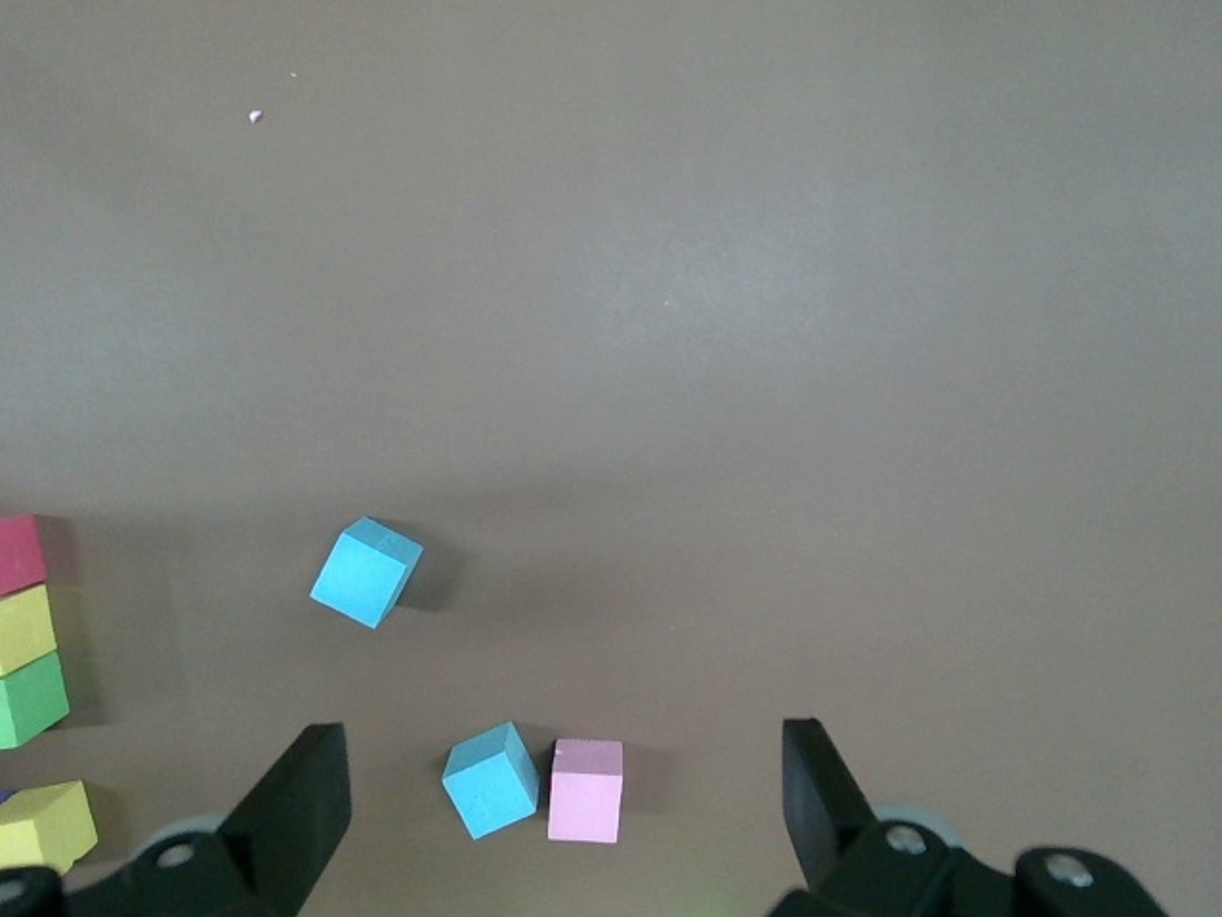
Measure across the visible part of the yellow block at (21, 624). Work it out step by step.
True span ≈ 5.7 cm
Edge pixels: (17, 595), (28, 661)
Apparent span = √((28 - 17)² + (661 - 595)²) = 67 px
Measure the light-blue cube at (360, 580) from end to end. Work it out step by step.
True span ≈ 7.8 cm
Edge pixels: (343, 614), (389, 528)
Apparent span = √((389 - 343)² + (614 - 528)²) = 98 px
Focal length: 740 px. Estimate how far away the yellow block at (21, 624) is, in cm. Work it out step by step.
Distance = focal length · true span / apparent span = 740 · 5.7 / 67 = 63.0 cm
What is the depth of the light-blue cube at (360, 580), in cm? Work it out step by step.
Distance = focal length · true span / apparent span = 740 · 7.8 / 98 = 58.9 cm
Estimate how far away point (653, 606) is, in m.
0.655
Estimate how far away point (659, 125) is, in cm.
60.2
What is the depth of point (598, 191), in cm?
60.9
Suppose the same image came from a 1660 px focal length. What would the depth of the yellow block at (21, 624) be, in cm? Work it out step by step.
Distance = focal length · true span / apparent span = 1660 · 5.7 / 67 = 141.2 cm
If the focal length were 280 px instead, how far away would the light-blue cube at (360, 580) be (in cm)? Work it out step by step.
Distance = focal length · true span / apparent span = 280 · 7.8 / 98 = 22.3 cm
